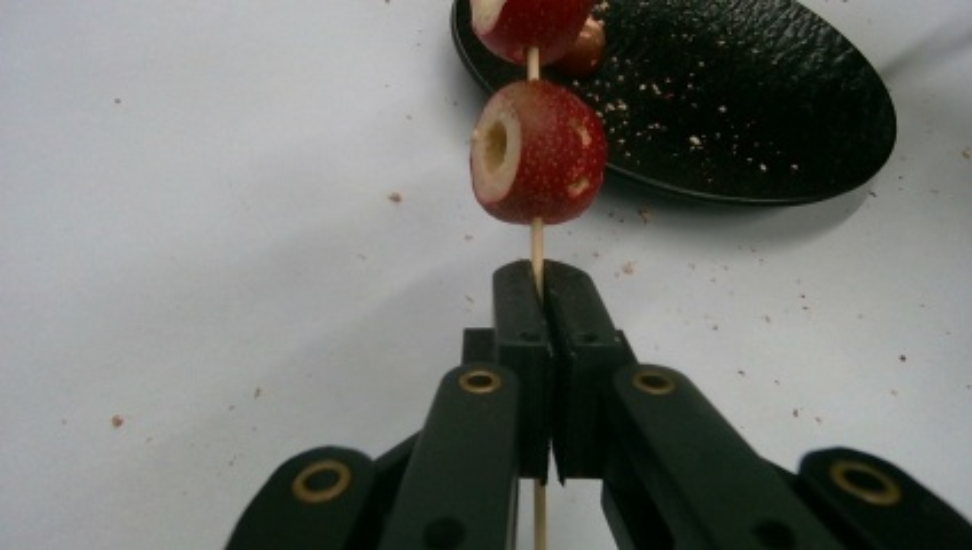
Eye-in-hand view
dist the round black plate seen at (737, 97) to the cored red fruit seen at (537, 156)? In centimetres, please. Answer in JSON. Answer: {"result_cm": 19.7}
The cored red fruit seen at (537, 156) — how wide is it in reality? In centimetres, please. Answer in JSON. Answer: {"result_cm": 2.8}
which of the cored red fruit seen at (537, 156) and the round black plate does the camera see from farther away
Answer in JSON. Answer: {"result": "round black plate"}
